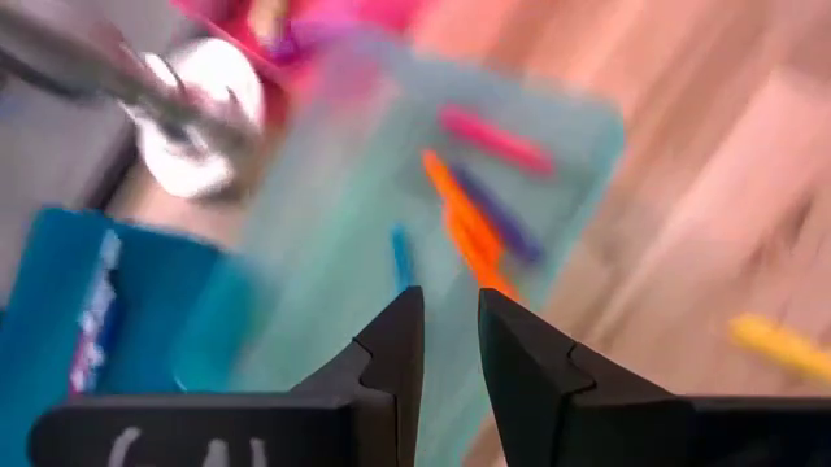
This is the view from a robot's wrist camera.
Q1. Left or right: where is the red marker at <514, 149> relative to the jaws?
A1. right

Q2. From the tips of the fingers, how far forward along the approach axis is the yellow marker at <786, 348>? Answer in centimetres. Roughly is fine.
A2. 9

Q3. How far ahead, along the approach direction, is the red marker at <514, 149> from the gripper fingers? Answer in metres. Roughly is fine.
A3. 0.19

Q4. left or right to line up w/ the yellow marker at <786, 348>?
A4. right

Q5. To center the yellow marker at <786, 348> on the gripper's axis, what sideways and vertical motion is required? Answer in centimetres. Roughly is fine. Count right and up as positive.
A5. (18, -7)

